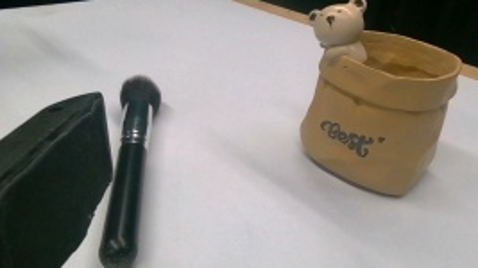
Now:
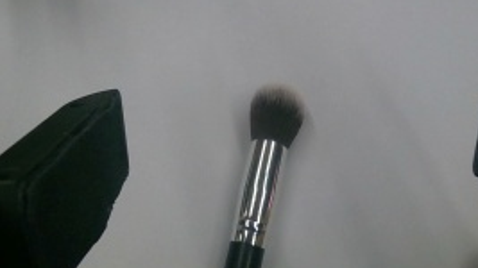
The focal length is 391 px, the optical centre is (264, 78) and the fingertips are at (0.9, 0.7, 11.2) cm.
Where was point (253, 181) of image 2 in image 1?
[131, 114]
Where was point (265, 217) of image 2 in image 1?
[145, 130]
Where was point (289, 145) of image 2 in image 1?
[154, 108]
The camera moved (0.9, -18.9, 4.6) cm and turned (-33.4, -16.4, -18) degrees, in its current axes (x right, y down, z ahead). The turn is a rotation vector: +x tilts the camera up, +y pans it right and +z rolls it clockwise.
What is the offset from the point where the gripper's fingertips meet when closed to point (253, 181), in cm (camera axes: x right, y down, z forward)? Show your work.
In image 1: (131, 114)
Lens distortion: small
Without the rotation = (131, 114) rotated by (33.4, 16.4, 18) degrees = (273, -155)
Disparity in y = -155 - 181 = -336 px
Pixels from centre = -155 - 78 = -233 px
Depth = (focal length × move down - pixels from centre × move ahead) / disparity = (391 × (-18.9) - (-233) × 4.6) / (-336) = (-7389.9 - (-1071.8)) / (-336) = -6318.1 / (-336) = 18.8 cm
Right of the camera = (x - centre x) × depth / focal length = (253 - 264) × 18.8 / 391 = -0.5 cm
Down from the camera = (y - centre y) × depth / focal length = (181 - 78) × 18.8 / 391 = 5.0 cm
Offset = (right, down, depth) - fingertips = (-0.5, 5.0, 18.8) - (0.9, 0.7, 11.2) = (-1.4, 4.3, 7.6) cm
Between the fingers? no
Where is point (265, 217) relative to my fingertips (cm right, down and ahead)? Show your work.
In image 1: (145, 130)
Lens distortion: small
Without the rotation = (145, 130) rotated by (33.4, 16.4, 18) degrees = (283, -132)
Disparity in y = -132 - 217 = -349 px
Pixels from centre = -132 - 78 = -210 px
Depth = (focal length × move down - pixels from centre × move ahead) / disparity = (391 × (-18.9) - (-210) × 4.6) / (-349) = (-7389.9 - (-966)) / (-349) = -6423.9 / (-349) = 18.4 cm
Right of the camera = (x - centre x) × depth / focal length = (265 - 264) × 18.4 / 391 = 0.0 cm
Down from the camera = (y - centre y) × depth / focal length = (217 - 78) × 18.4 / 391 = 6.5 cm
Offset = (right, down, depth) - fingertips = (0.0, 6.5, 18.4) - (0.9, 0.7, 11.2) = (-0.9, 5.8, 7.2) cm
Between the fingers? no
